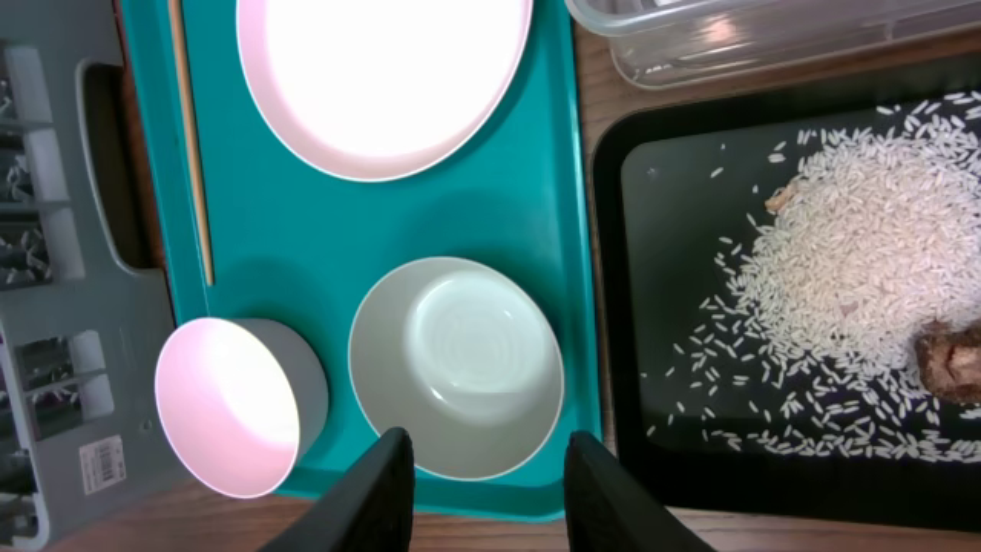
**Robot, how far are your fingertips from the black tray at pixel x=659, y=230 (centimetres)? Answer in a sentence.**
The black tray at pixel x=659, y=230 sits 20 cm from the gripper's fingertips.

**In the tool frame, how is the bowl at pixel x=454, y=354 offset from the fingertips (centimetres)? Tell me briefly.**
Go 2 cm left, 10 cm down and 18 cm forward.

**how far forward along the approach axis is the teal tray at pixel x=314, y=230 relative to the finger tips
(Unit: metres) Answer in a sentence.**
The along-axis distance from the fingertips to the teal tray at pixel x=314, y=230 works out to 0.24 m.

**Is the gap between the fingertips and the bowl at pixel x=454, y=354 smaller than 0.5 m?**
Yep

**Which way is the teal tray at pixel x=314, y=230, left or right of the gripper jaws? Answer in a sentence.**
The lateral correction needed for the teal tray at pixel x=314, y=230 is to the left.

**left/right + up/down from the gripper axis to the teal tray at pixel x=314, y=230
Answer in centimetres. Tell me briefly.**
Shift 12 cm left and 4 cm down.

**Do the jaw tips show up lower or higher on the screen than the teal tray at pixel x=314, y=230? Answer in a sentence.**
The jaw tips are lower in the image.

